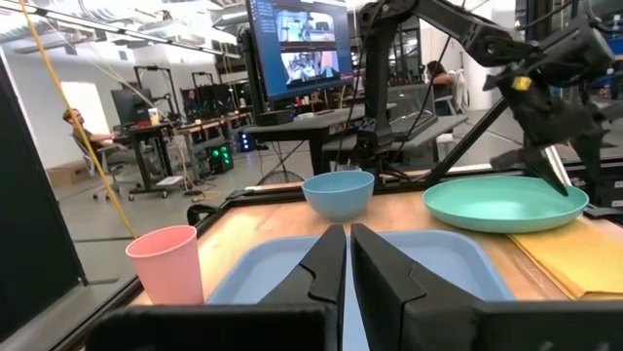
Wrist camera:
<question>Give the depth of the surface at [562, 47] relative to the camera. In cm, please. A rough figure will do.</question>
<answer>44 cm</answer>
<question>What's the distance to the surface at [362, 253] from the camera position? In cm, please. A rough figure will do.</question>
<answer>9 cm</answer>
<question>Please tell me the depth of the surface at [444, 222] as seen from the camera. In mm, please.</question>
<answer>590 mm</answer>
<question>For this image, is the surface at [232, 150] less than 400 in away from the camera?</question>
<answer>yes</answer>
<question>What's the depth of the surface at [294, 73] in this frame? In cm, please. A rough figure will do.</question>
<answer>136 cm</answer>
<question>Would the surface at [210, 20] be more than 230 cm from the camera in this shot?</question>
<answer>yes</answer>
